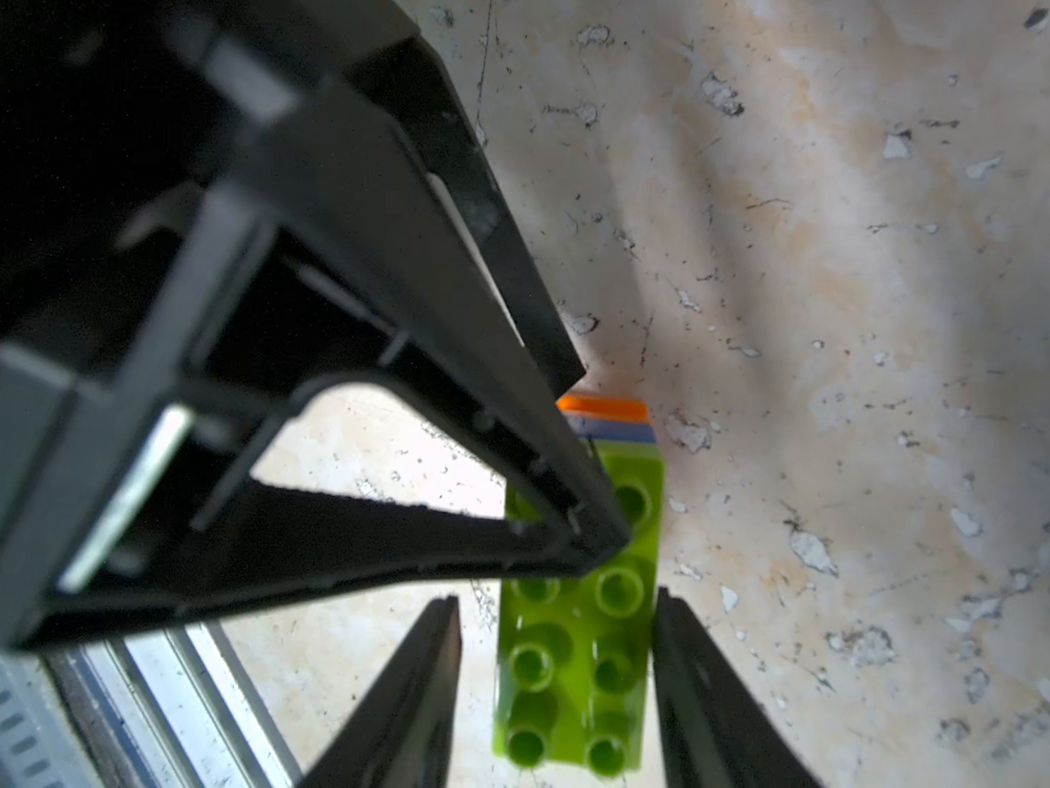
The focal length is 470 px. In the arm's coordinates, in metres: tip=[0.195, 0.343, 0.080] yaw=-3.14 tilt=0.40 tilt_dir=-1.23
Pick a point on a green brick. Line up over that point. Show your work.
Green brick: pixel (575, 661)
Going straight down, the gripper lands at: (539, 627)
Offset right in the image ≈ 0.007 m
Offset up in the image ≈ -0.003 m
Image right, in the arm's axes = (cos(yaw), sin(yaw)) = (cos(-3.14), sin(-3.14)) = (-1.000, -0.002)
Image up, in the arm's axes = (-sin(yaw), cos(yaw)) = (0.002, -1.000)
Move = offset right × image right + offset up × image up = 0.007 × (-1.000, -0.002) + (-0.003) × (0.002, -1.000) = (-0.007, 0.003) m
Target = tip + move = (0.195, 0.343) + (-0.007, 0.003) = (0.188, 0.346) m
Length of the move = √((-0.007)² + 0.003²) = 0.008 m
Lined up already (within 0.02 m)? 0.008 < 0.02, so yes
